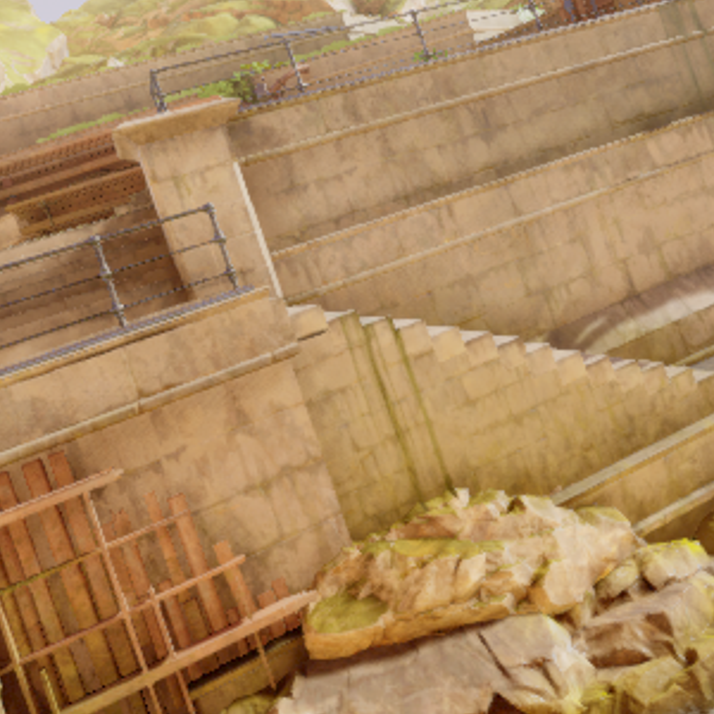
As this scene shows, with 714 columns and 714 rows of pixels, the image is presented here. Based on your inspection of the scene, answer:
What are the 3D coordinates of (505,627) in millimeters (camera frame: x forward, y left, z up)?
(8096, -1533, -2624)

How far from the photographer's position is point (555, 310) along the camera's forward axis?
11894 mm

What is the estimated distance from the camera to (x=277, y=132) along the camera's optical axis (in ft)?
35.8

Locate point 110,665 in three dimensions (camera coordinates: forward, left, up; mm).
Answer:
(7974, 2248, -2775)

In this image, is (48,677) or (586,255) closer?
(48,677)

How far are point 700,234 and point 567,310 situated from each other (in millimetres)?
2948

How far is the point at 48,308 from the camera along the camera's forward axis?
34.4 ft

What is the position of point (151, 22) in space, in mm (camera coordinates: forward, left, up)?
(28902, 8038, 13195)

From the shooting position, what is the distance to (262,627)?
318 inches

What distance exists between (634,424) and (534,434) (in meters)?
1.36

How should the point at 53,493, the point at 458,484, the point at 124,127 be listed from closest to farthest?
the point at 53,493 → the point at 458,484 → the point at 124,127

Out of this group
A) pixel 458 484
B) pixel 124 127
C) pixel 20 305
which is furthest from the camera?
pixel 20 305

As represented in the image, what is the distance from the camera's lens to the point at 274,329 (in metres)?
8.17

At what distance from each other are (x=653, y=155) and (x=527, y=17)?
941cm

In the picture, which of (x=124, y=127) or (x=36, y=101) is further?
(x=36, y=101)

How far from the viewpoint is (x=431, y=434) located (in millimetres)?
8702

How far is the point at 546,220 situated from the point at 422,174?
84.2 inches

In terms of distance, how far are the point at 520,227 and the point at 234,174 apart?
14.8ft

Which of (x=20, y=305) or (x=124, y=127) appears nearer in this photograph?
(x=124, y=127)

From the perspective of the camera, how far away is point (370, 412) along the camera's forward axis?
8523mm

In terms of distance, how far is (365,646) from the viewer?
8.11 meters

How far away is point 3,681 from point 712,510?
305 inches

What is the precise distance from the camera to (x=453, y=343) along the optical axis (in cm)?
871
